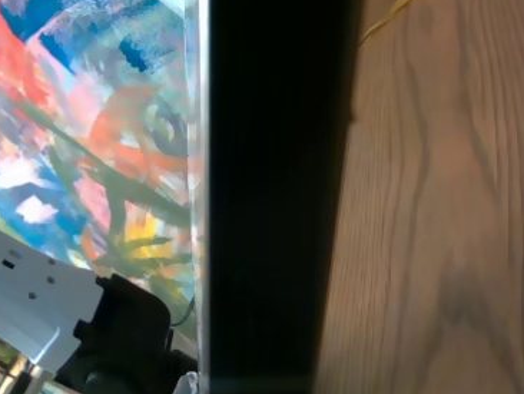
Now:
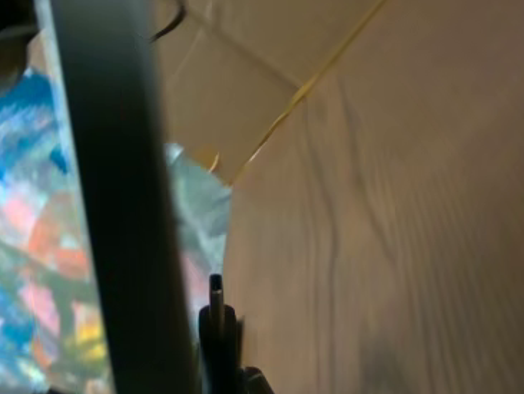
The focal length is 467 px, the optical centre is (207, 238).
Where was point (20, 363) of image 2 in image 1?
[69, 253]
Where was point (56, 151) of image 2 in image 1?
[126, 41]
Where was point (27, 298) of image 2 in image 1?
[82, 191]
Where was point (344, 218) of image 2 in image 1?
[440, 142]
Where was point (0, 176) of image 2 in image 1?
[67, 63]
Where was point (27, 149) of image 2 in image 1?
[97, 36]
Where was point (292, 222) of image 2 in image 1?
[375, 142]
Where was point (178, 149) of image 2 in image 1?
hidden
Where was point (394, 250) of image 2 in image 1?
[499, 181]
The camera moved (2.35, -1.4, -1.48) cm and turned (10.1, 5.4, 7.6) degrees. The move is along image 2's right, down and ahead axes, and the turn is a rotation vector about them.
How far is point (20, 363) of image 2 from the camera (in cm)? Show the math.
In image 1: (69, 253)
Lens distortion: small
With the camera's turn undone = (69, 253) rotated by (-10.1, -5.4, -7.6) degrees = (24, 361)
Shift in x = 24 - 20 = 4 px, too small to triangulate
Estimated depth: about 136.8 cm
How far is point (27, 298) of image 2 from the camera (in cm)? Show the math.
In image 1: (82, 191)
Lens distortion: small
With the camera's turn undone = (82, 191) rotated by (-10.1, -5.4, -7.6) degrees = (34, 294)
Shift in x = 34 - 27 = 7 px, too small to triangulate
Estimated depth: about 116.4 cm
